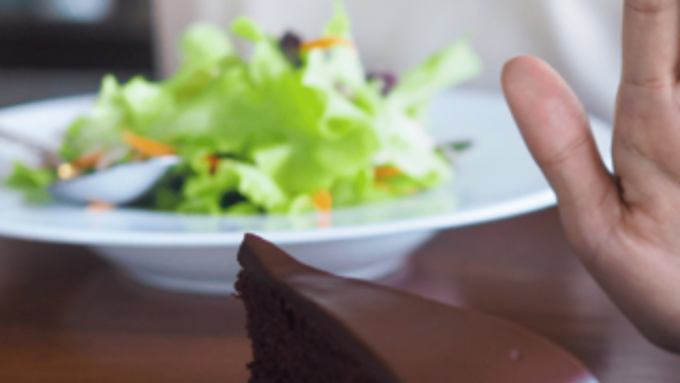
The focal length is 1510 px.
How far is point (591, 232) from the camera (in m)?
0.484
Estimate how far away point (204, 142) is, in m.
0.613
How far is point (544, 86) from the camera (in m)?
0.483
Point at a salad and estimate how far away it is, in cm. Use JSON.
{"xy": [268, 127], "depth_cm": 61.2}
